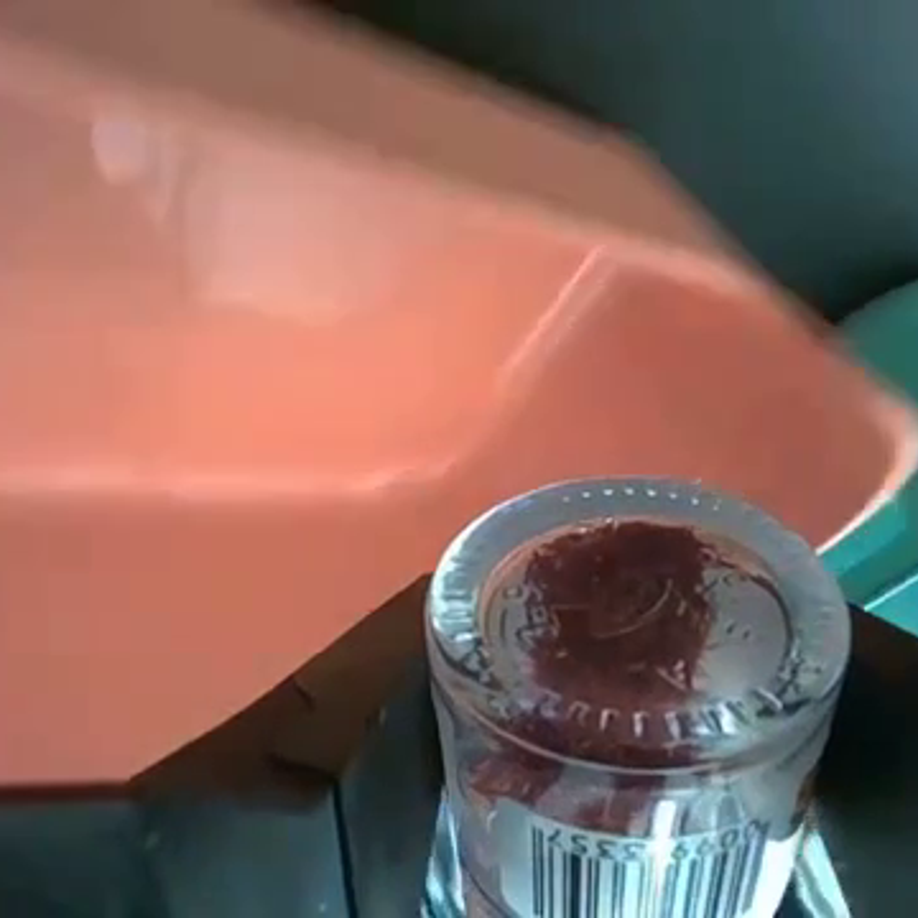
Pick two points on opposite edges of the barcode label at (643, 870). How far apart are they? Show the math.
Physical span ≈ 2.5 cm
Edges: (504, 864), (758, 876)
Span in pixels = √((758 − 504)² + (876 − 864)²) = 254 px
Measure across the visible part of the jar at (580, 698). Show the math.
Physical span ≈ 3.5 cm
Edges: (437, 698), (832, 698)
Span in pixels = 832 − 437 = 395 px
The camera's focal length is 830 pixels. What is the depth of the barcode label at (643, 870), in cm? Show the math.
Depth = focal length × physical span / span in pixels = 830 × 2.5 / 254 = 8.2 cm
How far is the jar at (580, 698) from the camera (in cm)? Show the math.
Depth = focal length × physical span / span in pixels = 830 × 3.5 / 395 = 7.4 cm
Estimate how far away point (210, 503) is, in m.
0.186
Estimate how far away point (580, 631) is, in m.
0.080
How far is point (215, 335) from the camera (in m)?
0.158
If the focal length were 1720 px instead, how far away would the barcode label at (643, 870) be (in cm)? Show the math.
Depth = focal length × physical span / span in pixels = 1720 × 2.5 / 254 = 16.9 cm
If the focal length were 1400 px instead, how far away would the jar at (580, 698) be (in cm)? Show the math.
Depth = focal length × physical span / span in pixels = 1400 × 3.5 / 395 = 12.4 cm
